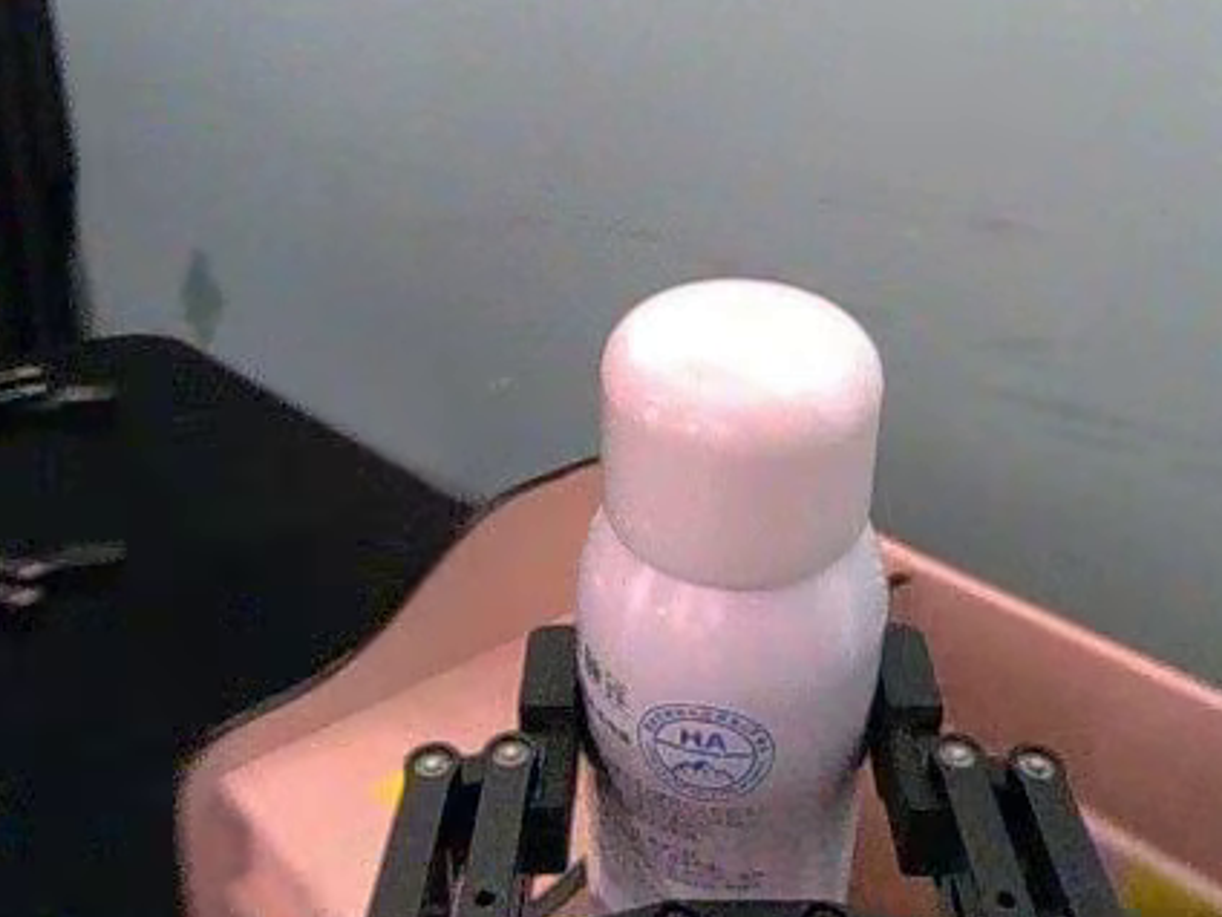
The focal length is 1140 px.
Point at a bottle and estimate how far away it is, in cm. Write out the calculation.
Pixel: (727, 569)
Edge pixels: (577, 597), (885, 589)
Size in pixels = √((885 − 577)² + (597 − 589)²) = 308 px
True size ≈ 3.8 cm
Distance = focal length × true size / size in pixels = 1140 × 3.8 / 308 = 14.1 cm
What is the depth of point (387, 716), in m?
0.34
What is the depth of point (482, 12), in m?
0.56
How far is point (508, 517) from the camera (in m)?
0.37
